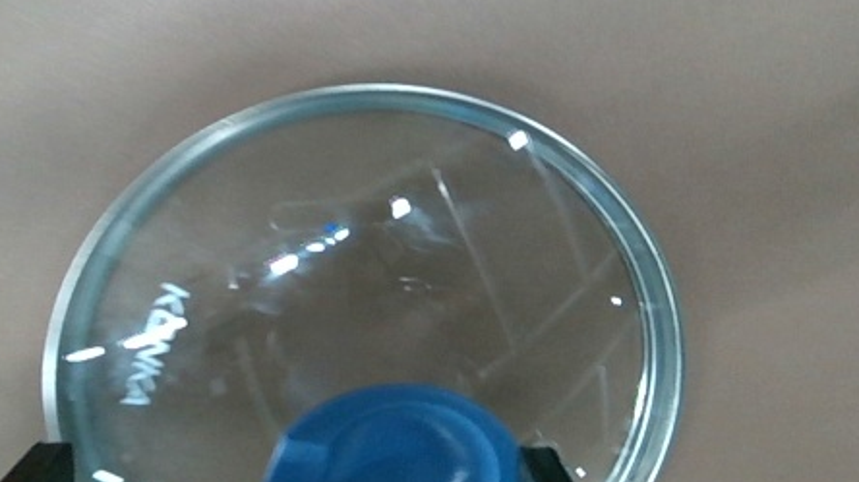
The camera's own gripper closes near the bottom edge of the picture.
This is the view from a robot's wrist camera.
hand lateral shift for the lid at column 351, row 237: 0.011 m right.
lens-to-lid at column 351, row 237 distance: 0.197 m.
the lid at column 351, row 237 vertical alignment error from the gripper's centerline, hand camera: 0.043 m up.
